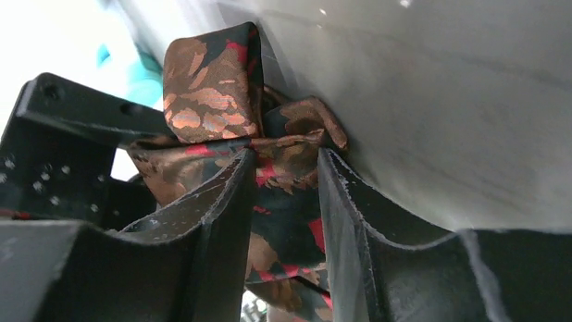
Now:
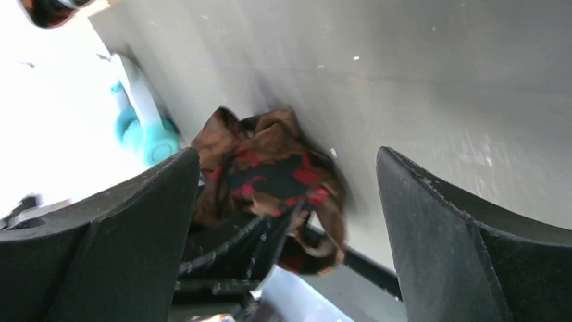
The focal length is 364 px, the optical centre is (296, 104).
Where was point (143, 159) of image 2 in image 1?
hidden
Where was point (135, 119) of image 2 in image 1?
[110, 56]
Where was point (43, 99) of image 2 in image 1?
[13, 20]
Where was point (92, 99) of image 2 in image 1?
[72, 23]
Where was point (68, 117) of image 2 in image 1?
[46, 42]
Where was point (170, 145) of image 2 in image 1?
[154, 89]
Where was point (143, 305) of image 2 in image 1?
on the gripper
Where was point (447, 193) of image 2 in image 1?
on the gripper
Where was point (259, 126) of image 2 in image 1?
moved
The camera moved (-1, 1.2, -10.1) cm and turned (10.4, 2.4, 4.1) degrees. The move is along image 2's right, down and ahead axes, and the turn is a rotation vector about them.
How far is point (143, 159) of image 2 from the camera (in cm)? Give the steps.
Same point in image 1: hidden, so can't triangulate
Depth by eye ≈ 54.5 cm
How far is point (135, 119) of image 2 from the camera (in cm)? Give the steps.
Same point in image 1: (110, 56)
Lens distortion: small
Corrected for the turn = (110, 56) rotated by (-10.4, -2.4, -4.1) degrees = (90, 136)
Parallax in x = 90 − 135 = -45 px
Pixels from centre = 90 − 296 = -206 px
Depth = (focal length × move right − pixels from centre × move ahead) / parallax = (364 × (-1) − (-206) × (-10.1)) / (-45) = (-364 − 2080.6) / (-45) = -2444.6 / (-45) = 54.3 cm
